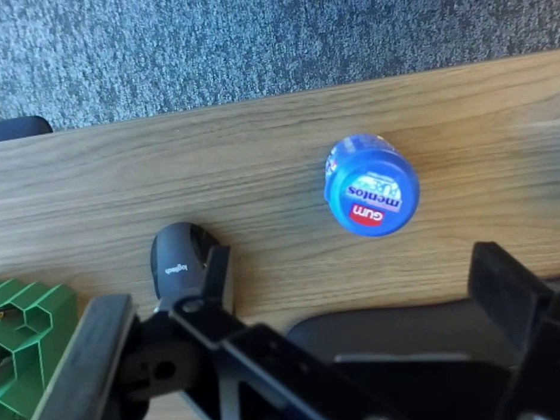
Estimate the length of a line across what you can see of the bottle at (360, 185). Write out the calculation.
Physical size ≈ 5.5 cm
Edges: (325, 185), (418, 185)
Apparent size = 418 - 325 = 93 px
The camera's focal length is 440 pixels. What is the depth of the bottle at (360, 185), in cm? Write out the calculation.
Distance from the camera = focal length * physical size / apparent size = 440 * 5.5 / 93 = 26.0 cm
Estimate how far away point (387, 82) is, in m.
0.339
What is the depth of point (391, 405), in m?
0.079
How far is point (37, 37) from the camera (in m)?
1.100
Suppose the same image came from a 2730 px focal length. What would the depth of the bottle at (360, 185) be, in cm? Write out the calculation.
Distance from the camera = focal length * physical size / apparent size = 2730 * 5.5 / 93 = 161.5 cm
